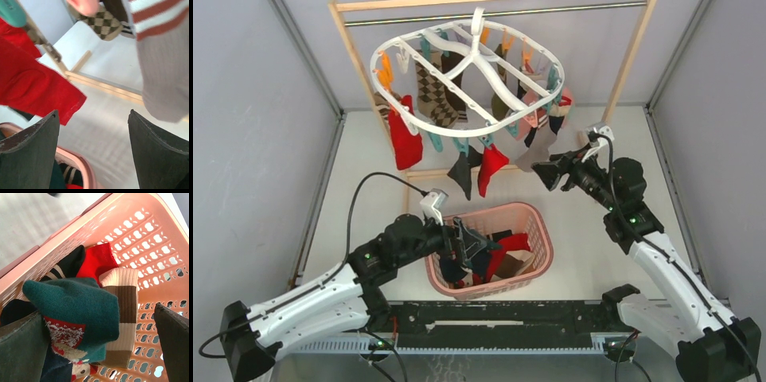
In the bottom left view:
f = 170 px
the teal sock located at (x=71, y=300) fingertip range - 41mm
